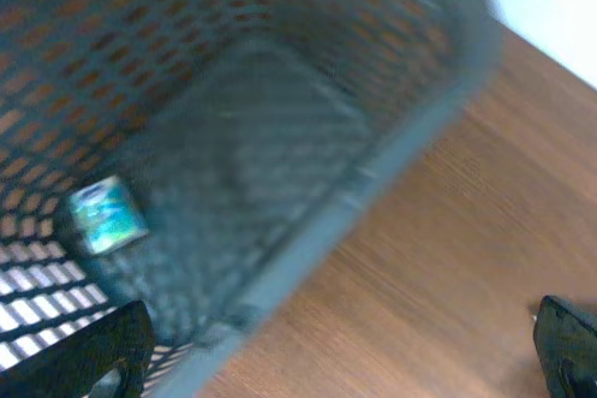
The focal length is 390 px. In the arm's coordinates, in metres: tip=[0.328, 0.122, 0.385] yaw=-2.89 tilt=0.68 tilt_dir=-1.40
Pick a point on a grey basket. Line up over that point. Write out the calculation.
Grey basket: pixel (251, 85)
Where the gripper would land: (324, 280)
Offset right in the image ~ -0.098 m
Offset up in the image ~ 0.241 m
Image right, in the arm's axes = (cos(yaw), sin(yaw)) = (cos(-2.89), sin(-2.89)) = (-0.969, -0.249)
Image up, in the arm's axes = (-sin(yaw), cos(yaw)) = (0.249, -0.969)
Move = offset right * image right + offset up * image up = -0.098 * (-0.969, -0.249) + 0.241 * (0.249, -0.969) = (0.155, -0.209) m
New position = tip + move = (0.328, 0.122) + (0.155, -0.209) = (0.483, -0.087) m
Distance to move = sqrt(0.155**2 + (-0.209)**2) = 0.260 m
Lined up already (within 0.02 m)? 0.260 >= 0.02, so no
